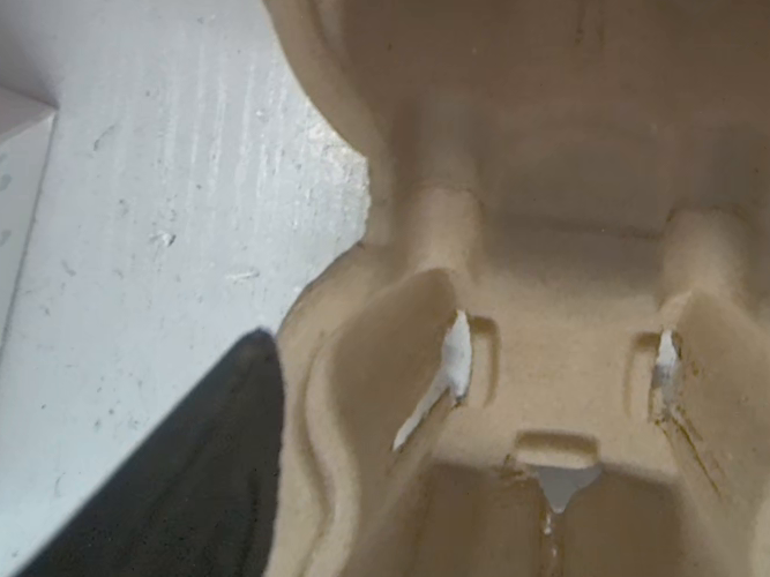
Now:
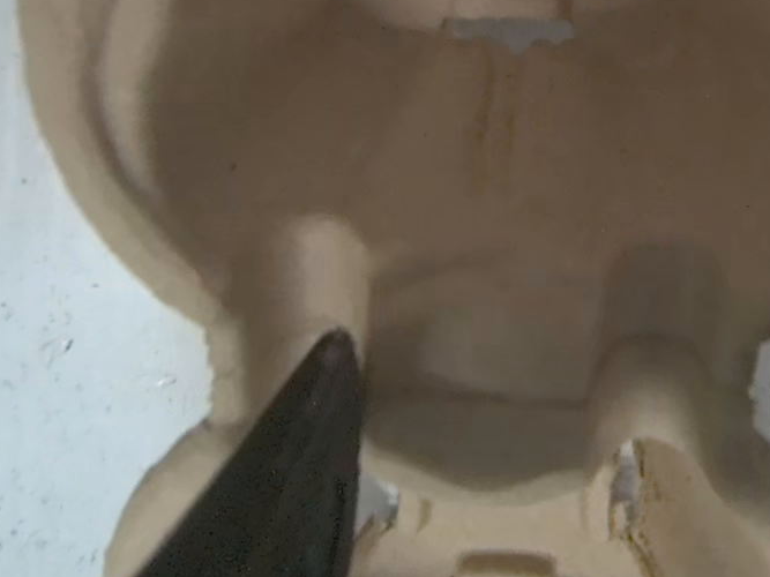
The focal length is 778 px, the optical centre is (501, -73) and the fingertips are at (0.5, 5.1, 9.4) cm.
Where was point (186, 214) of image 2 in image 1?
[361, 73]
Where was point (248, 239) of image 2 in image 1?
[404, 99]
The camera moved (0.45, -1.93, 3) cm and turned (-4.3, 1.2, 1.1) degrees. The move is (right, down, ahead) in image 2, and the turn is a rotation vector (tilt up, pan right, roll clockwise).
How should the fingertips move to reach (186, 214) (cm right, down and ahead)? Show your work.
Match in image 1: (361, 73)
Lens distortion: small
Without the rotation = (361, 73) rotated by (4.3, -1.2, -1.1) degrees = (348, 17)
Disparity in y = 17 - 214 = -197 px
Pixels from centre = 17 - (-73) = 90 px
Depth = (focal length * move down - pixels from centre * move ahead) / disparity = (778 * (-1.93) - 90 * 3) / (-197) = (-1501.54 - 270) / (-197) = -1771.54 / (-197) = 9.0 cm
Right of the camera ≈ -3.7 cm
Down from the camera ≈ 3.1 cm
Offset = (right, down, depth) - fingertips = (-3.7, 3.1, 9.0) - (0.5, 5.1, 9.4) = (-4.2, -2.0, -0.4) cm
Between the fingers? no
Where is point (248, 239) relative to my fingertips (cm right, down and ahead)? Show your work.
Match in image 1: (404, 99)
Lens distortion: small
Without the rotation = (404, 99) rotated by (4.3, -1.2, -1.1) degrees = (392, 41)
Disparity in y = 41 - 239 = -198 px
Pixels from centre = 41 - (-73) = 114 px
Depth = (focal length * move down - pixels from centre * move ahead) / disparity = (778 * (-1.93) - 114 * 3) / (-198) = (-1501.54 - 342) / (-198) = -1843.54 / (-198) = 9.3 cm
Right of the camera ≈ -3.0 cm
Down from the camera ≈ 3.5 cm
Offset = (right, down, depth) - fingertips = (-3.0, 3.5, 9.3) - (0.5, 5.1, 9.4) = (-3.5, -1.6, -0.1) cm
Between the fingers? maybe
